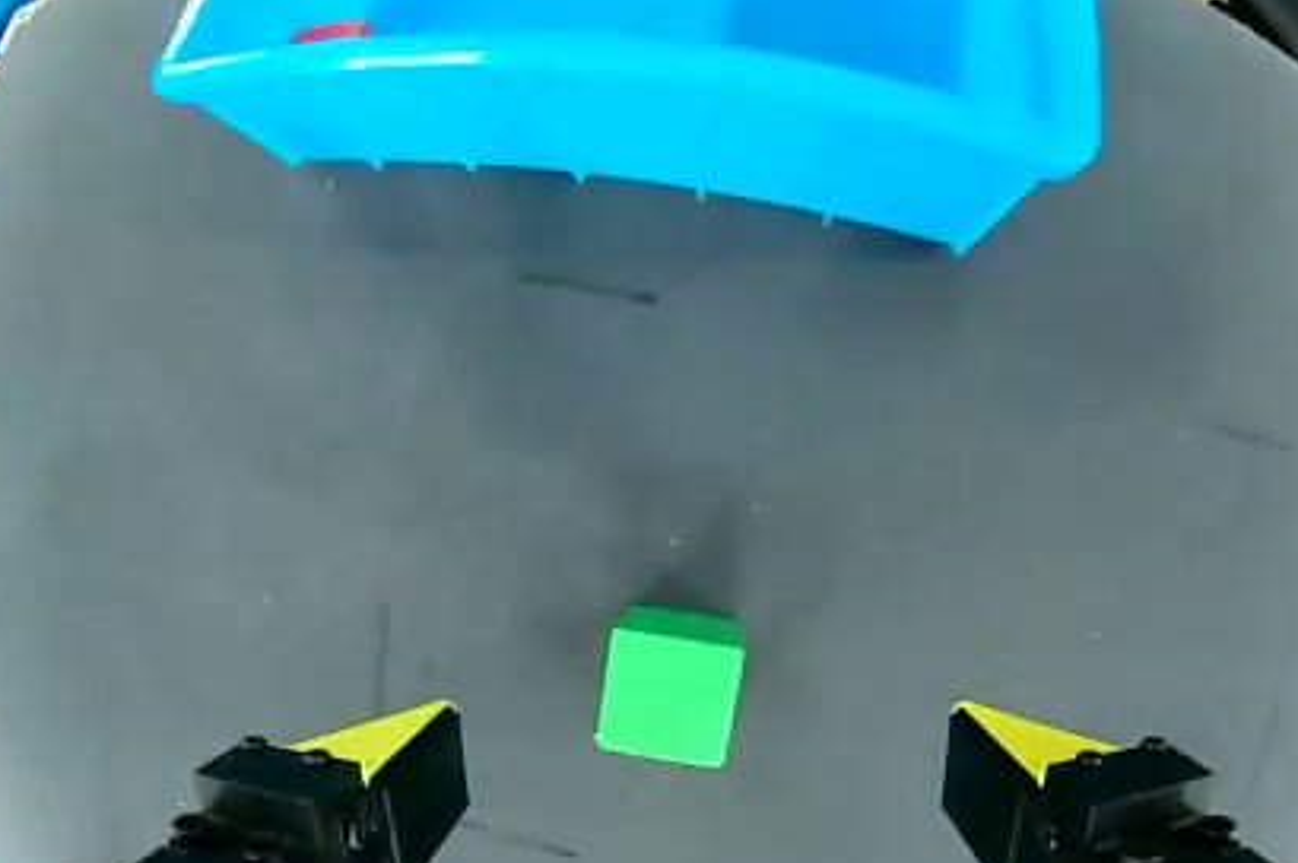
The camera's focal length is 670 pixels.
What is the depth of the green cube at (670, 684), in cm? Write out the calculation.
Physical size ≈ 2.9 cm
Endpoints: (605, 673), (739, 696)
Size in the image = √((739 - 605)² + (696 - 673)²) = 136 px
Depth = focal length · physical size / size in the image = 670 · 2.9 / 136 = 14.3 cm
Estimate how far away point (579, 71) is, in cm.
10.2
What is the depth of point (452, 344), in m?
0.167
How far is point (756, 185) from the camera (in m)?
0.157
